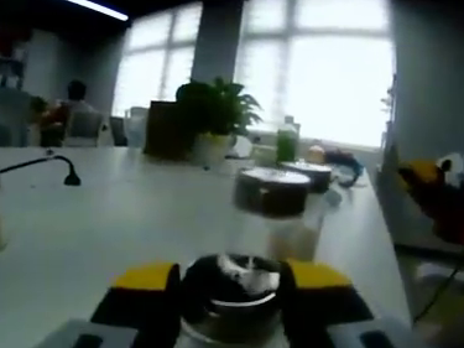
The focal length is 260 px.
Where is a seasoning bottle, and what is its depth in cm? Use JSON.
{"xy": [229, 290], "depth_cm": 9.4}
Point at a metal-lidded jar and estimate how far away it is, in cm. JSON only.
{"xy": [270, 196], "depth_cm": 16.3}
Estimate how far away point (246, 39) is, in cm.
286.4
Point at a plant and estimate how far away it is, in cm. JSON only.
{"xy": [215, 109], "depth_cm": 103.1}
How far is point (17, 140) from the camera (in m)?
1.006
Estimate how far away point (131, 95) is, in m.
3.885
